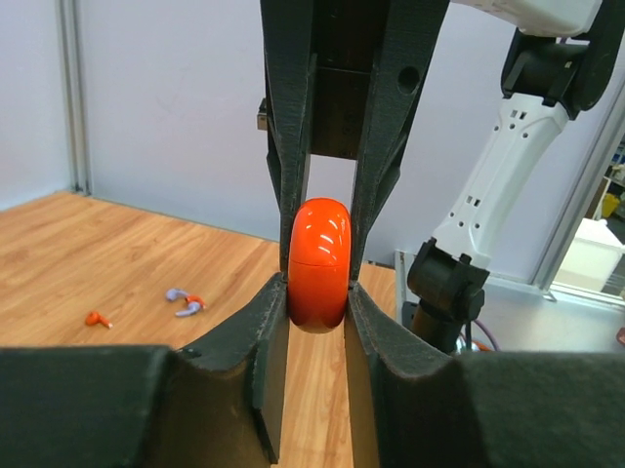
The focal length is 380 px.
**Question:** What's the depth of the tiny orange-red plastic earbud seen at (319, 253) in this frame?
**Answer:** roughly 11.8 cm

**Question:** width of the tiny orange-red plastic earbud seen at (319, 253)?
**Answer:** roughly 1.9 cm

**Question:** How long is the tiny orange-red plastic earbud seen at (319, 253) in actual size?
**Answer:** roughly 4.5 cm

